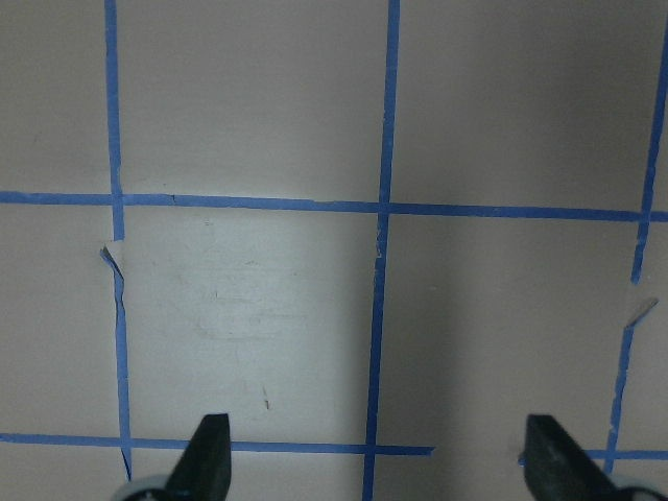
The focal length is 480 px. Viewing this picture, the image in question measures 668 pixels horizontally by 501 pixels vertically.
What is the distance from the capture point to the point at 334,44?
1.372 ft

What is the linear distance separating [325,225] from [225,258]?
0.10 m

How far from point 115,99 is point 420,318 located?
0.34 metres

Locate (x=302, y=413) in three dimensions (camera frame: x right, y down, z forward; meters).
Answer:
(-0.034, 0.158, 0.475)

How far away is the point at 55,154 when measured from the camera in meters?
0.43

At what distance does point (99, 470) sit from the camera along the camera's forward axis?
18.98 inches

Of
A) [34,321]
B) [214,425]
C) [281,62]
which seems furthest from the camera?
[34,321]

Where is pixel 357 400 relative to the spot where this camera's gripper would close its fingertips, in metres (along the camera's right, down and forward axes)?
(0.008, 0.087, 0.313)

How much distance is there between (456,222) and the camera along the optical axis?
1.461 ft

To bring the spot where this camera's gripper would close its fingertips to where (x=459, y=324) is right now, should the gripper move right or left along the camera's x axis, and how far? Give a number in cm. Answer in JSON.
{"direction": "right", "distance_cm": 10.5}

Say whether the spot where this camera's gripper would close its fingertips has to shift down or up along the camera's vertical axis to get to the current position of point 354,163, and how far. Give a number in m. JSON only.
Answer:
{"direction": "up", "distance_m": 0.138}

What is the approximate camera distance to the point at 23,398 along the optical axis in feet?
1.54

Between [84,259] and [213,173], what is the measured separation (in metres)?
0.14

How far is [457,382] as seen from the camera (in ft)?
1.54

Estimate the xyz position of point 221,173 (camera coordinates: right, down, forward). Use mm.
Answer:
(-103, -71, 435)

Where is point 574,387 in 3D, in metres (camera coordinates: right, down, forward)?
(0.233, 0.132, 0.473)

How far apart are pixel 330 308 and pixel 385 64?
225 millimetres

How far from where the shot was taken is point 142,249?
446 mm

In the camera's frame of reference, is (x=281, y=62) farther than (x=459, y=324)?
No

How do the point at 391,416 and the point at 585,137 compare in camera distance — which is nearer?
the point at 585,137

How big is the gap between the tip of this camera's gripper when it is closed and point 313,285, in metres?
0.30

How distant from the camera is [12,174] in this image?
0.43m

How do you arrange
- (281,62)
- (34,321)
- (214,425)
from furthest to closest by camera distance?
(34,321), (281,62), (214,425)

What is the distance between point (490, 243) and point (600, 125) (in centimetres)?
14.2

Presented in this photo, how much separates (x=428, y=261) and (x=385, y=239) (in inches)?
1.78

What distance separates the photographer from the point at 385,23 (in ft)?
1.36
